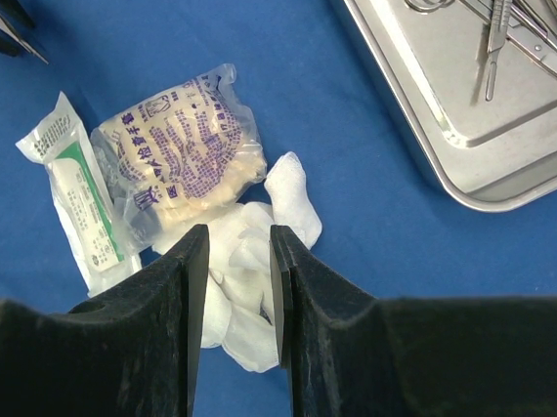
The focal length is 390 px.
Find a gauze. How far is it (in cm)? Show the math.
Position in the image: (286, 182)
Edge pixels: (272, 209), (308, 197)
Span in the image = √((308 − 272)² + (209 − 197)²) = 38 px
Real span ≈ 2.3 cm
Depth = focal length × real span / span in the image = 390 × 2.3 / 38 = 23.6 cm
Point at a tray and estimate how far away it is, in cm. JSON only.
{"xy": [496, 153], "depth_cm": 23.9}
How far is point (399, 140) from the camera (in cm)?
23.9
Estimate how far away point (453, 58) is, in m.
0.241
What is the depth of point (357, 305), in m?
0.073
